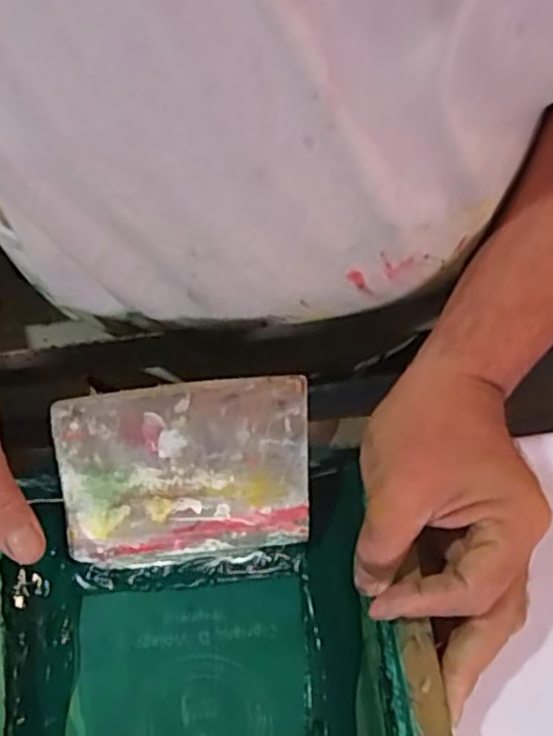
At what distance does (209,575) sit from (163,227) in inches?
7.24

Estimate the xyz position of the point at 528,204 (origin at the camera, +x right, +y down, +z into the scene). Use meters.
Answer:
(0.123, -0.076, 0.386)

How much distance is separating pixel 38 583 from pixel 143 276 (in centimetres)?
17.1

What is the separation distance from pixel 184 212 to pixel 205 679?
0.237 meters

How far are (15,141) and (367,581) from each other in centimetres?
25.9

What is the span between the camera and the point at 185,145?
298 millimetres

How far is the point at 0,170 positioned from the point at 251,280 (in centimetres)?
12.6

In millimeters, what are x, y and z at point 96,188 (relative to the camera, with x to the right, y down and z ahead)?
(-78, -72, 308)

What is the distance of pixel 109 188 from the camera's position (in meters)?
0.309

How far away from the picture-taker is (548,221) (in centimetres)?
37.7

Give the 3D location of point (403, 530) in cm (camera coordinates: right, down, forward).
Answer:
(5.9, 8.1, 33.9)

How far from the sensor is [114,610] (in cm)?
37.0

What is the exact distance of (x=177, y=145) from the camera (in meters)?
0.298

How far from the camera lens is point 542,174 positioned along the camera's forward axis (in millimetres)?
384

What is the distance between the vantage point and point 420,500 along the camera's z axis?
0.337 metres

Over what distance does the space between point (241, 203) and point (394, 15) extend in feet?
0.306

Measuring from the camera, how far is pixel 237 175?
0.314 m

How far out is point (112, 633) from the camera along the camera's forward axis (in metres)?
0.364
